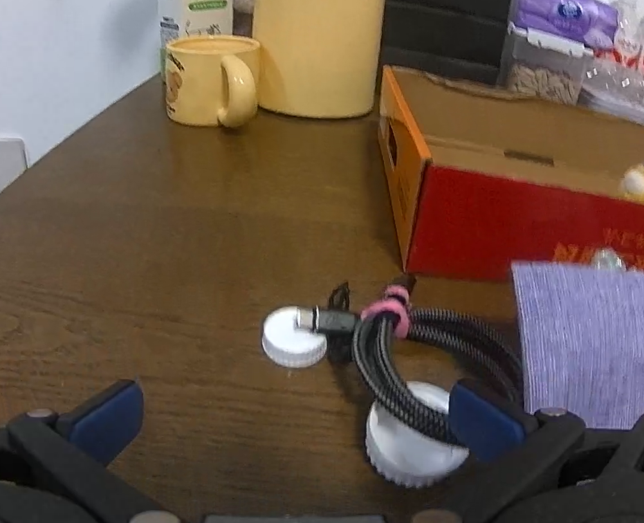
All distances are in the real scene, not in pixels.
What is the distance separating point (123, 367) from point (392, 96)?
0.260 meters

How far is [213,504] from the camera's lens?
152mm

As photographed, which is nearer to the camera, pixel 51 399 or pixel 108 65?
pixel 51 399

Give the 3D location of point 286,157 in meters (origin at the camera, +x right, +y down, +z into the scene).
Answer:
(-0.029, -0.087, 0.397)

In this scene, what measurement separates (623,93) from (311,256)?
0.634m

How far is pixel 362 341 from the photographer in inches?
7.60

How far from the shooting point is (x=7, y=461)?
76 mm

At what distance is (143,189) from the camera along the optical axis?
0.334 m

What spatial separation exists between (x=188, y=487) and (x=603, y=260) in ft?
0.734

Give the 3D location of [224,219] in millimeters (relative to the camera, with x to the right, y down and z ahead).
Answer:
(-63, -28, 308)

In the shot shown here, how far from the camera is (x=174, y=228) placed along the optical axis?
11.62 inches

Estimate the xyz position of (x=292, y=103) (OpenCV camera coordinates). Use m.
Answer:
(-0.029, -0.161, 0.473)

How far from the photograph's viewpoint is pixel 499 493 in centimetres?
6.7

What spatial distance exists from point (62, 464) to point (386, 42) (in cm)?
60.0

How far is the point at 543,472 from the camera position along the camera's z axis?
73 mm

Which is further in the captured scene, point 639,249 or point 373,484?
point 639,249

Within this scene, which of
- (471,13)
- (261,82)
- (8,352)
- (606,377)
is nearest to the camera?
(606,377)

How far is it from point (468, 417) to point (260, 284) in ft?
0.510

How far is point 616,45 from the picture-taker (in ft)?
1.871

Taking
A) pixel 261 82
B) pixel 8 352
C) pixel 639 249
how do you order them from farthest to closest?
pixel 261 82 > pixel 639 249 > pixel 8 352

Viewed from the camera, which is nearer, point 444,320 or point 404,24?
point 444,320

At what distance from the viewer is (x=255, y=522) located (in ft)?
0.195

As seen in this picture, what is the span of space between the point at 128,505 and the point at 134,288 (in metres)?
0.198
